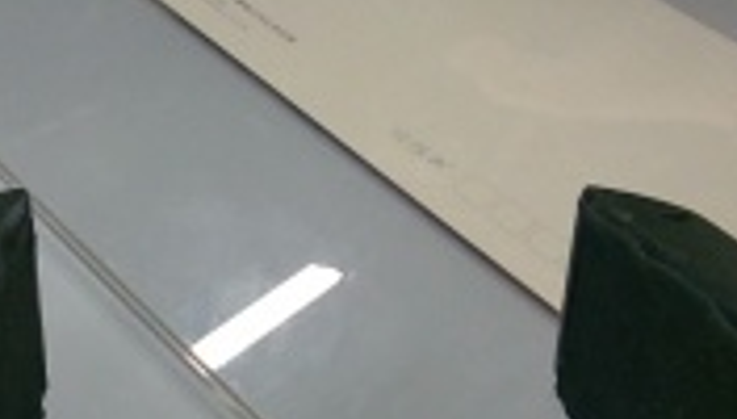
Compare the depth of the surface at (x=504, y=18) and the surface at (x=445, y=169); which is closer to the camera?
The surface at (x=445, y=169).

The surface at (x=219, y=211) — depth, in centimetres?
Around 19.9 cm.

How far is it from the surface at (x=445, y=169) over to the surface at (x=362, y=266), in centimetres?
Around 4.1 cm.

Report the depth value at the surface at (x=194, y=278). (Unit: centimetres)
Around 18.3 cm.

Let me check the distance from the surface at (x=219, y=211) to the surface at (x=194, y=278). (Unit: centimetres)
Around 2.1 cm.

